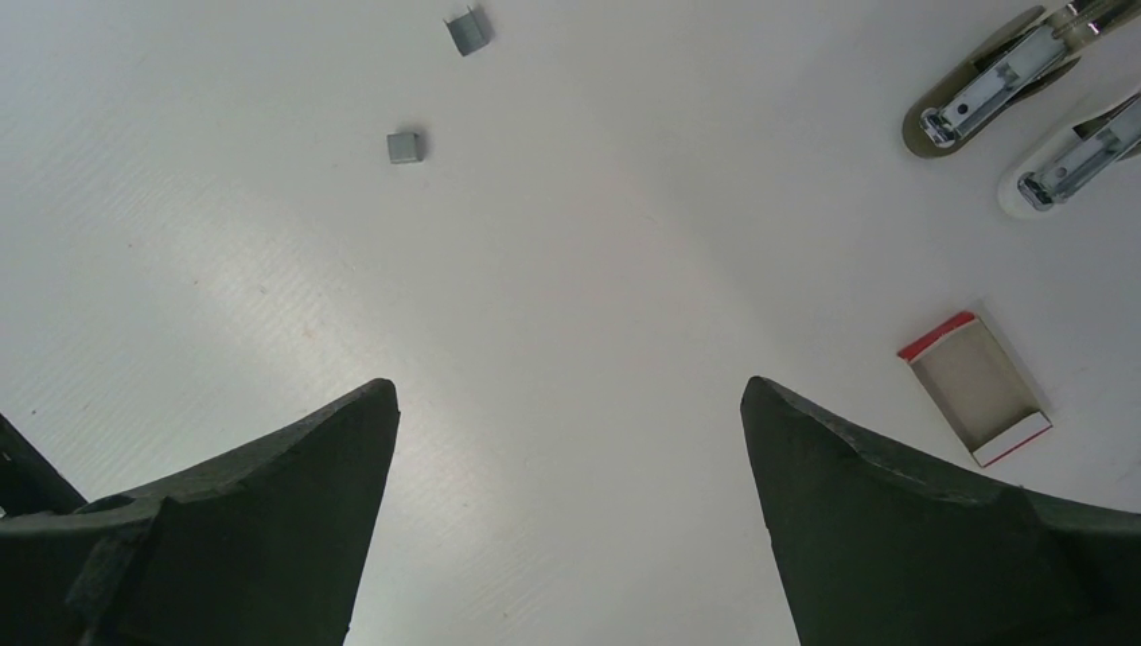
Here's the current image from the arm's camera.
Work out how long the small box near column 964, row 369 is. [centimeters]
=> 6.9 cm
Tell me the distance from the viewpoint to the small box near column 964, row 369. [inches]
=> 10.7 in
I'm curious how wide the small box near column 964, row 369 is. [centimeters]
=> 3.9 cm
